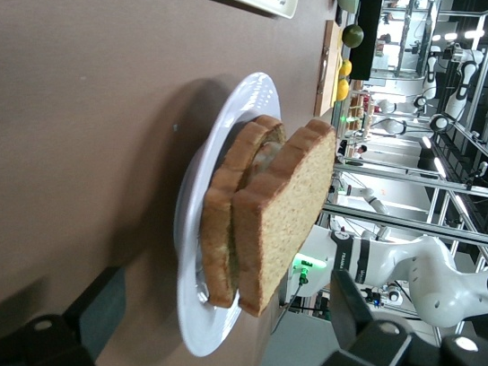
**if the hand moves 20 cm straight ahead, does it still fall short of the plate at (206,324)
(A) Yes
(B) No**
B

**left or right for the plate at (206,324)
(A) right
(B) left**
B

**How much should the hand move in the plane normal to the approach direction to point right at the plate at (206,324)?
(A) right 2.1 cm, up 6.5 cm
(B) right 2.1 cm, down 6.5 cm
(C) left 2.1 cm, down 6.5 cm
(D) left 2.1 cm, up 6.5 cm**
C

